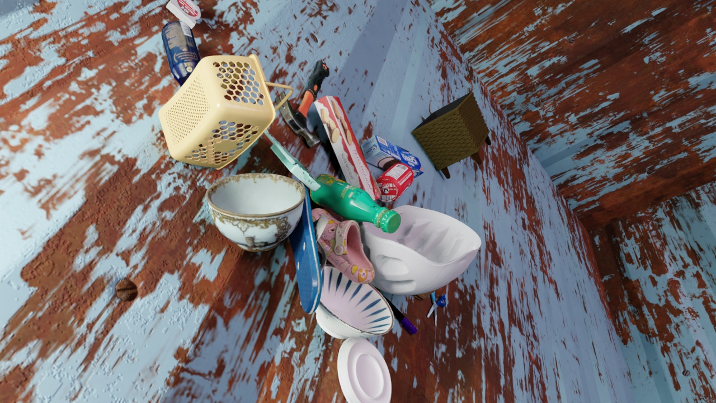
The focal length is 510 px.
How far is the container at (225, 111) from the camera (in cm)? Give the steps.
Edge pixels: (257, 56), (174, 158)
True span ≈ 22.0 cm
Span in pixels = √((257 − 174)² + (158 − 56)²) = 132 px
Depth = focal length × true span ÷ span in pixels = 510 × 22.0 ÷ 132 = 85.0 cm
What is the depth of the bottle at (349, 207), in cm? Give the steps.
Edge pixels: (315, 180), (400, 219)
True span ≈ 19.0 cm
Span in pixels = √((400 − 315)² + (219 − 180)²) = 94 px
Depth = focal length × true span ÷ span in pixels = 510 × 19.0 ÷ 94 = 103.1 cm
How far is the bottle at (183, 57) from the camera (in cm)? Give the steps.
Edge pixels: (167, 22), (184, 83)
True span ≈ 11.3 cm
Span in pixels = √((184 − 167)² + (83 − 22)²) = 63 px
Depth = focal length × true span ÷ span in pixels = 510 × 11.3 ÷ 63 = 91.5 cm
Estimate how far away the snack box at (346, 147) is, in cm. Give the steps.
Edge pixels: (327, 95), (373, 199)
True span ≈ 27.3 cm
Span in pixels = √((373 − 327)² + (199 − 95)²) = 114 px
Depth = focal length × true span ÷ span in pixels = 510 × 27.3 ÷ 114 = 122.1 cm
